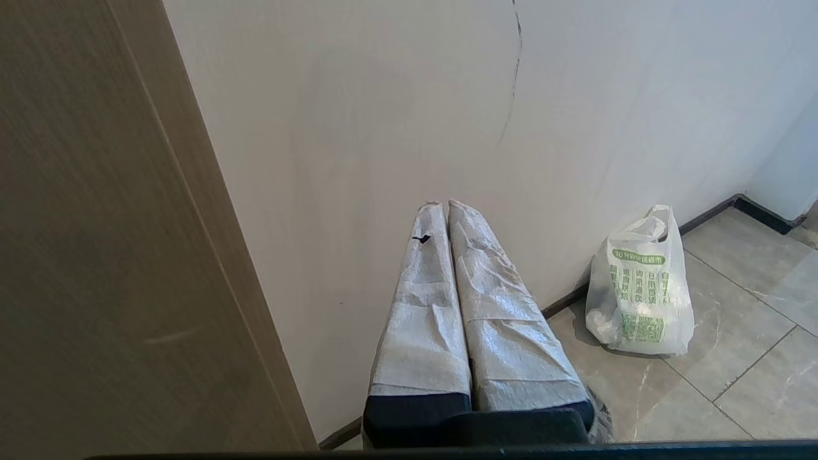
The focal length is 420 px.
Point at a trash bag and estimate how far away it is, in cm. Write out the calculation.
Pixel: (640, 288)
Edges: (631, 223), (643, 354)
Size in pixels = sqrt((643 - 631)^2 + (354 - 223)^2) = 132 px
Physical size ≈ 31.6 cm
Depth = focal length * physical size / size in pixels = 420 * 31.6 / 132 = 100.5 cm
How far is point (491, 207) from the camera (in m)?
0.645
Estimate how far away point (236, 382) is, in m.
0.291
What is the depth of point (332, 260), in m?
0.519
